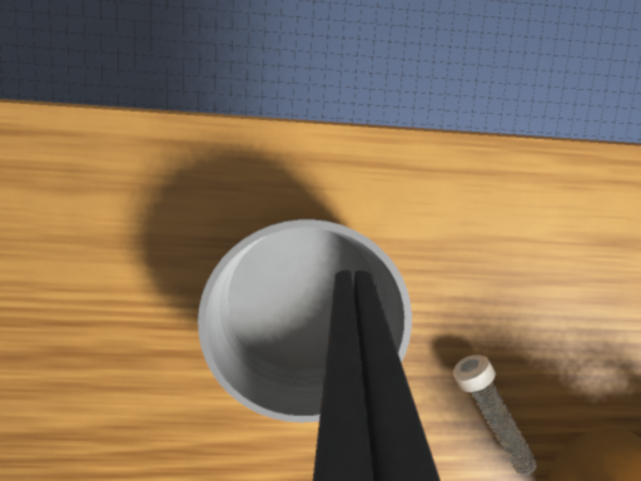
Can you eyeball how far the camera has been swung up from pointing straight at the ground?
~12 deg

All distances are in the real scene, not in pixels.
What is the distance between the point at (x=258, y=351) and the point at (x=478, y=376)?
~14.0 cm

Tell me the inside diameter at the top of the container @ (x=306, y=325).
~10.9 cm

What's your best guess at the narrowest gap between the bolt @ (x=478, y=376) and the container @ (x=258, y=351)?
~5.6 cm

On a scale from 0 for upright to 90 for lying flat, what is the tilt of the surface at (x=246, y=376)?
~9 deg

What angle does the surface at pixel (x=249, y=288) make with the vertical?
~90 deg

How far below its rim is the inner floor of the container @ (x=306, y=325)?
~4.3 cm

